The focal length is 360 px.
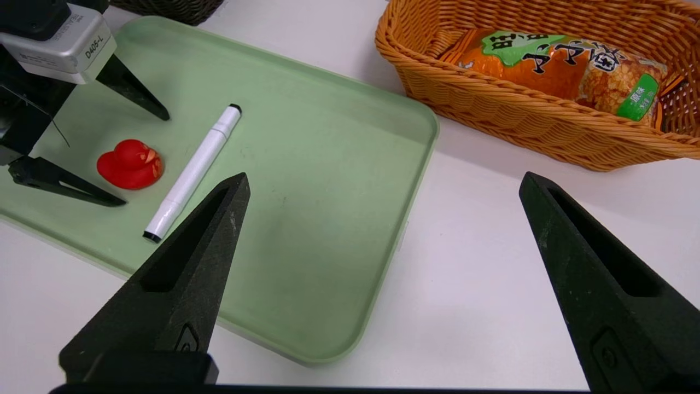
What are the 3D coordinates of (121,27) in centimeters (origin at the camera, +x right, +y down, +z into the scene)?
(-28.1, -20.9, 42.6)

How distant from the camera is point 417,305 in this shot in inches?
11.23

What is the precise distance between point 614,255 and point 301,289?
237 mm

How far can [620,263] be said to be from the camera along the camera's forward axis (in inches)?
3.16

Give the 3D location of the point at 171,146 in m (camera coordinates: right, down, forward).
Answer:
(-0.178, -0.052, 0.346)

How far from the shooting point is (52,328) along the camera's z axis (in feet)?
0.877

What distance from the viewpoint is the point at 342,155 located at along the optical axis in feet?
1.141

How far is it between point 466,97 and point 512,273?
0.160 metres

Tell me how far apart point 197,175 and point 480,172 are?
26.7cm

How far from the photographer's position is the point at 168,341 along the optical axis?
6.5 centimetres

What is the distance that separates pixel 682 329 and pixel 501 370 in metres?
0.234

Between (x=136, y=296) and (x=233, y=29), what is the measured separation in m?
0.437

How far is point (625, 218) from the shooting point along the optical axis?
0.329m

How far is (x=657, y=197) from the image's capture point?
1.118ft

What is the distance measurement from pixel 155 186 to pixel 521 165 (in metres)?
0.351

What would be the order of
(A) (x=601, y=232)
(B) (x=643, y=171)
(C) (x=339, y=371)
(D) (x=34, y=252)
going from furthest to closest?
1. (B) (x=643, y=171)
2. (D) (x=34, y=252)
3. (C) (x=339, y=371)
4. (A) (x=601, y=232)

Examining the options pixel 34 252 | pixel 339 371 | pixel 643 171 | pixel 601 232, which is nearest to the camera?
pixel 601 232

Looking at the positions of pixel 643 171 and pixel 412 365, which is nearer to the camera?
pixel 412 365

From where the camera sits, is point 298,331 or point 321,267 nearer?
point 298,331

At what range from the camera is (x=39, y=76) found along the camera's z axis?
0.249 m

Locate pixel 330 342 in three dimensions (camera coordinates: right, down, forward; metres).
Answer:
(-0.017, 0.108, 0.269)

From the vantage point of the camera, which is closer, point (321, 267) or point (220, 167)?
point (321, 267)

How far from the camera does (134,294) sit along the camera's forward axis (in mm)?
71
